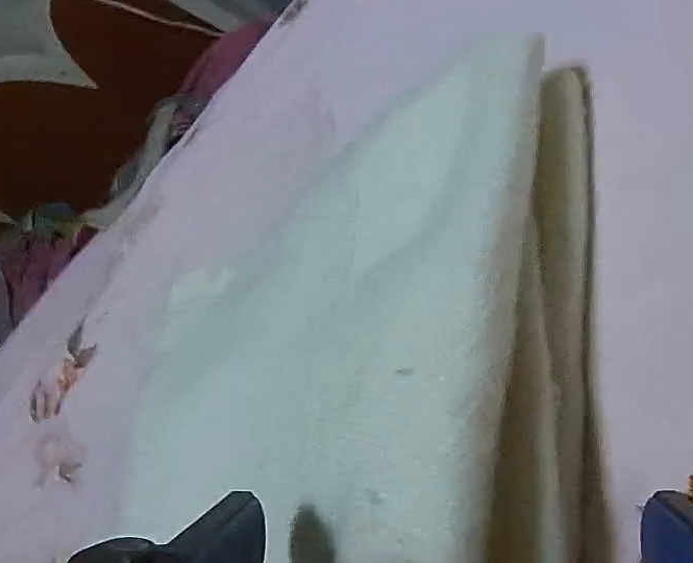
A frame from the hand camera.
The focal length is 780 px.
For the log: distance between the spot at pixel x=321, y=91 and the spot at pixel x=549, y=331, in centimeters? 22.4 cm
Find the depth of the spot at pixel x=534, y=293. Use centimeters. It's roughly 15.8 cm from the lens.
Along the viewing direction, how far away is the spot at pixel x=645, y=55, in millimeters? Looks like 189 mm.
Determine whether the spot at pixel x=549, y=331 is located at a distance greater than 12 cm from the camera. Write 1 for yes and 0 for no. 1
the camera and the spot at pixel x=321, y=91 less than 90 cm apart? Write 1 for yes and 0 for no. 1
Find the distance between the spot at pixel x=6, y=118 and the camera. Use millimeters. About 1992 mm.
